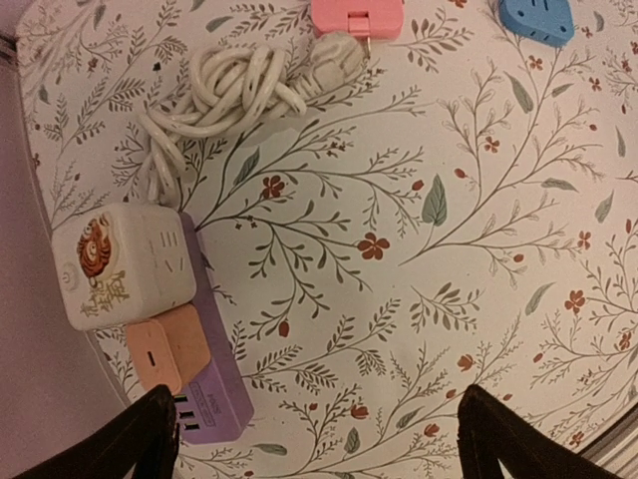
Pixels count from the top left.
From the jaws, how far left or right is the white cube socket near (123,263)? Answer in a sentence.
Seen from the wrist camera, the white cube socket near (123,263) is offset from the fingertips by 9 centimetres left.
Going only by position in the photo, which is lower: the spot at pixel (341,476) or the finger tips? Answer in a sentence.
In the photo, the spot at pixel (341,476) appears lower than the finger tips.
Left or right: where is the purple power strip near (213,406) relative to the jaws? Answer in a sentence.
To grasp the purple power strip near (213,406), the jaws have to slide left.
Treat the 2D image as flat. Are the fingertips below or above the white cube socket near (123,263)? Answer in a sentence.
In the 2D image, the fingertips are below the white cube socket near (123,263).
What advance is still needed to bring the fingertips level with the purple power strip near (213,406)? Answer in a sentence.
The along-axis distance from the fingertips to the purple power strip near (213,406) works out to 7 centimetres.
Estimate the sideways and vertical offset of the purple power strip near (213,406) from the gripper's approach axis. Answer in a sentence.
To line the gripper up with the purple power strip near (213,406) in its own frame, it should move 7 centimetres left and 9 centimetres down.
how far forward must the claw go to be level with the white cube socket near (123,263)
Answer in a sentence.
The approach-axis offset between the TCP and the white cube socket near (123,263) is 5 centimetres.
